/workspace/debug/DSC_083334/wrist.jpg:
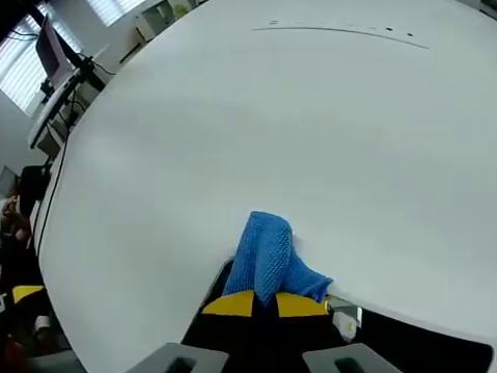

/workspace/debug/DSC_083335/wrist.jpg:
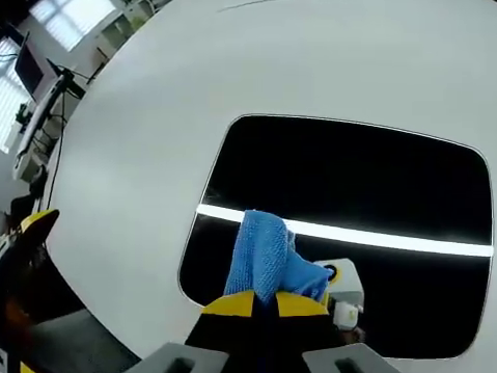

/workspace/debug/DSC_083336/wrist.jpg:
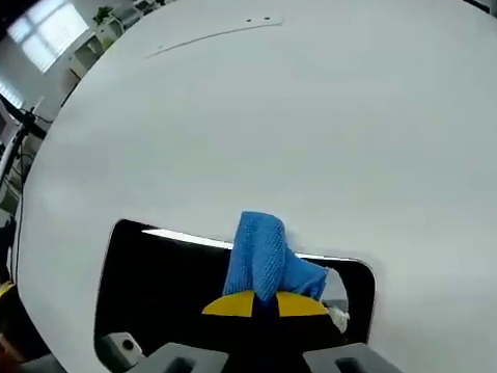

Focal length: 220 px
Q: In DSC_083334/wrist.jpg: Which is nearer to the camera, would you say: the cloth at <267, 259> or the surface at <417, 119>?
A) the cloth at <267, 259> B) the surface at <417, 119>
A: A) the cloth at <267, 259>
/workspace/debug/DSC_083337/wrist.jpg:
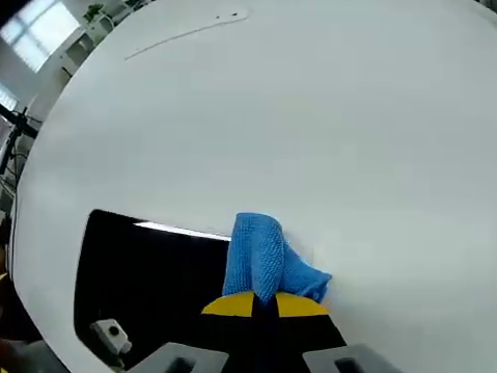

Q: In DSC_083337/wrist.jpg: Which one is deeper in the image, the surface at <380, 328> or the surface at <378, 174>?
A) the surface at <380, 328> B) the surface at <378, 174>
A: B) the surface at <378, 174>
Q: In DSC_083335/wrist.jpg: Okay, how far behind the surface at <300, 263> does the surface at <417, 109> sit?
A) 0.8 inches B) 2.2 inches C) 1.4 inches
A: C) 1.4 inches
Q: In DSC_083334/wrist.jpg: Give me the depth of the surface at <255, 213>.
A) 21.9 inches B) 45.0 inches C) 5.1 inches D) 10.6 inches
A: C) 5.1 inches
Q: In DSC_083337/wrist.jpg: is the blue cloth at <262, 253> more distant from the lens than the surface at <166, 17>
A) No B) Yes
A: A) No
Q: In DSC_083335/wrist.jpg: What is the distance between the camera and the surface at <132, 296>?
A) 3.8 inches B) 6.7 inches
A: B) 6.7 inches
